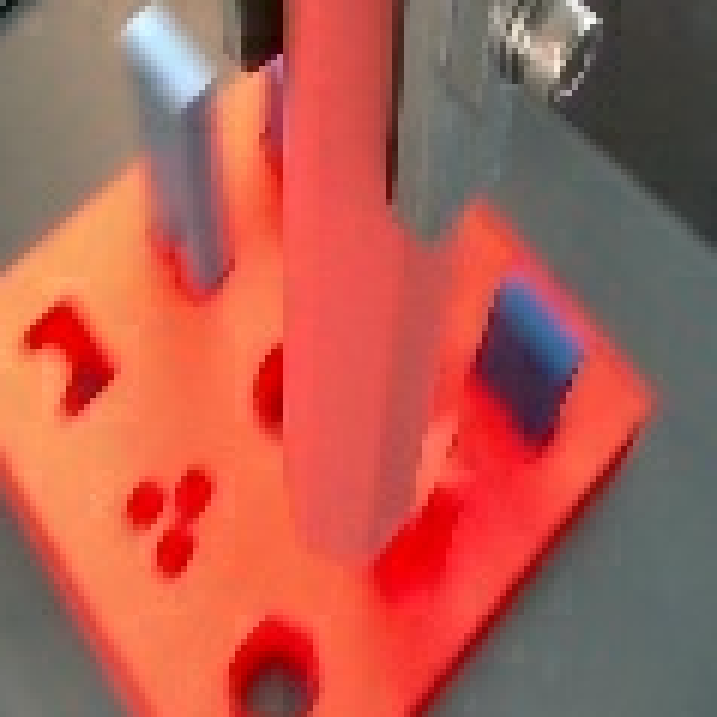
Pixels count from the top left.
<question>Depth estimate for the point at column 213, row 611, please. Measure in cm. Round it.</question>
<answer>38cm</answer>
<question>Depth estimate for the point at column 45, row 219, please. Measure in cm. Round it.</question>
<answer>50cm</answer>
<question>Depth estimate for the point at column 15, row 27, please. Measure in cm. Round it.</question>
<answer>54cm</answer>
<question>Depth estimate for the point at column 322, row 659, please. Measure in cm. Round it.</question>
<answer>37cm</answer>
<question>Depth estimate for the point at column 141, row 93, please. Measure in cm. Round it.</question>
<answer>37cm</answer>
